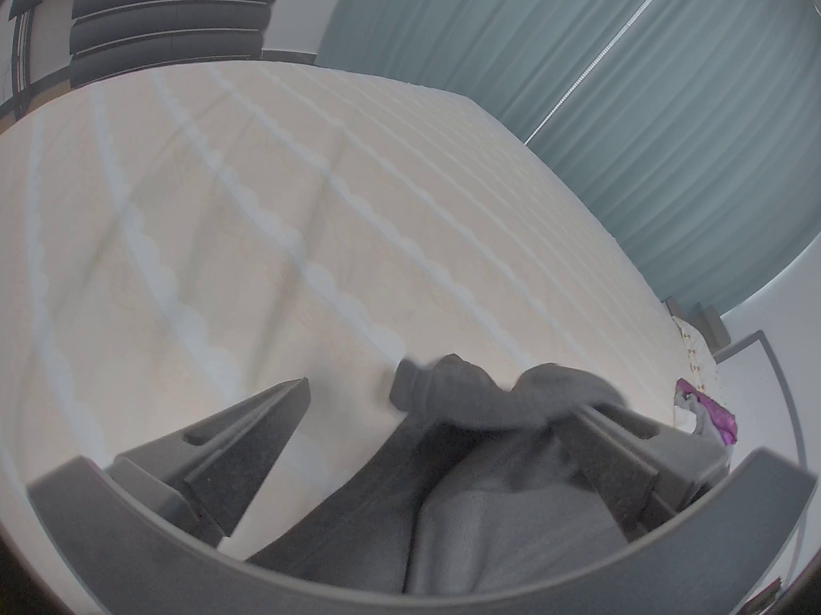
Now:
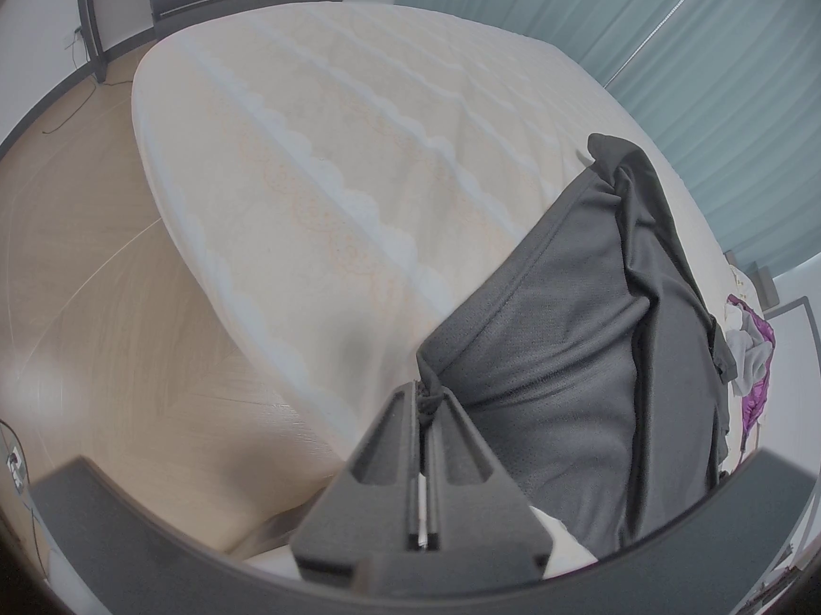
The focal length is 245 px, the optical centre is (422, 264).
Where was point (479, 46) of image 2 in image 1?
[270, 110]
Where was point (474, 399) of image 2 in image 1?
out of view
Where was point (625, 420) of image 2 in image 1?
out of view
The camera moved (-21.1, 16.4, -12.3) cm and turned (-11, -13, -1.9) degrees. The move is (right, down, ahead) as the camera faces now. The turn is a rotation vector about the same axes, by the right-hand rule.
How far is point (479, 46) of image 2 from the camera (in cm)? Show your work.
In image 1: (270, 110)
Lens distortion: too large to triangulate
Estimated depth ~ 33.2 cm
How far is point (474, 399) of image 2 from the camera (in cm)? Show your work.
In image 1: out of view, so can't triangulate
Estimated depth ~ 10.9 cm
